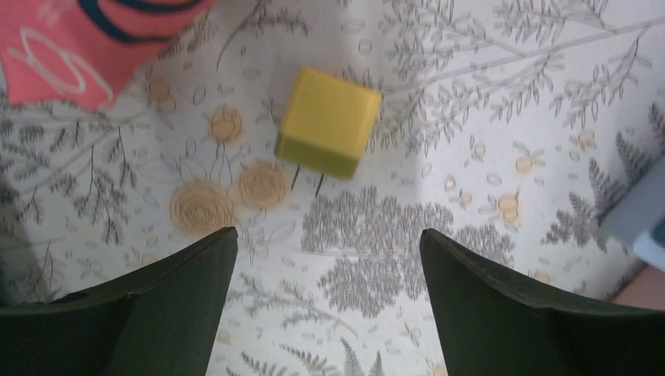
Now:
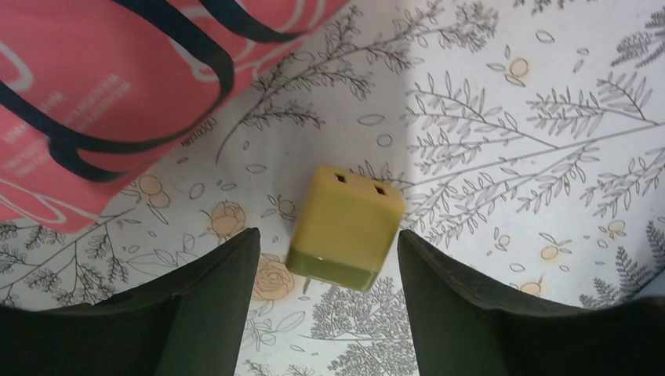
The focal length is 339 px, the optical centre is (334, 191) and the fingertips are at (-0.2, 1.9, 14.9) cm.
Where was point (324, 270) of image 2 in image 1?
[310, 158]
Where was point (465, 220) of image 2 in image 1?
[442, 129]
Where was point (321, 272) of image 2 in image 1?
[307, 160]
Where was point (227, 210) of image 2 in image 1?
[226, 115]
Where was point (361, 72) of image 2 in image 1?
out of view
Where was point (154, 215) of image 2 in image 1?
[161, 120]
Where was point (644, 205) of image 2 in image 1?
[611, 116]
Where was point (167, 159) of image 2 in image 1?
[175, 64]
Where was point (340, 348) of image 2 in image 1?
[329, 263]
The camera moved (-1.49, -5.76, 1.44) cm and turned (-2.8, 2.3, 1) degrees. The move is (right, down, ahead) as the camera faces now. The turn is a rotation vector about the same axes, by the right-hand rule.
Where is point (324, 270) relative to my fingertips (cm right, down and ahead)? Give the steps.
Same point in image 1: (310, 158)
Lens distortion: small
Corrected for the turn = (310, 158) rotated by (2.8, -2.3, -1) degrees = (295, 142)
Shift in y = 142 − 270 = -128 px
Pixels from centre = 142 − 191 = -49 px
Depth = (focal length × move down − pixels from centre × move ahead) / shift = (339 × (-5.76) − (-49) × 1.44) / (-128) = (-1952.64 − (-70.56)) / (-128) = -1882.08 / (-128) = 14.7 cm
Right of the camera = (x − centre x) × depth / focal length = (324 − 334) × 14.7 / 339 = -0.4 cm
Down from the camera = (y − centre y) × depth / focal length = (270 − 191) × 14.7 / 339 = 3.4 cm
Offset = (right, down, depth) − fingertips = (-0.4, 3.4, 14.7) − (-0.2, 1.9, 14.9) = (-0.2, 1.5, -0.2) cm
If I closed now, would that point be between the fingertips? yes
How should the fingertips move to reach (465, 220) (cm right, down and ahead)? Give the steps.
Same point in image 1: (442, 129)
Lens distortion: small
Corrected for the turn = (442, 129) rotated by (2.8, -2.3, -1) degrees = (427, 111)
Shift in y = 111 − 220 = -109 px
Pixels from centre = 111 − 191 = -80 px
Depth = (focal length × move down − pixels from centre × move ahead) / shift = (339 × (-5.76) − (-80) × 1.44) / (-109) = (-1952.64 − (-115.2)) / (-109) = -1837.44 / (-109) = 16.9 cm
Right of the camera = (x − centre x) × depth / focal length = (465 − 334) × 16.9 / 339 = 6.5 cm
Down from the camera = (y − centre y) × depth / focal length = (220 − 191) × 16.9 / 339 = 1.4 cm
Offset = (right, down, depth) − fingertips = (6.5, 1.4, 16.9) − (-0.2, 1.9, 14.9) = (6.7, -0.5, 2.0) cm
If I closed now, would that point be between the fingertips? no
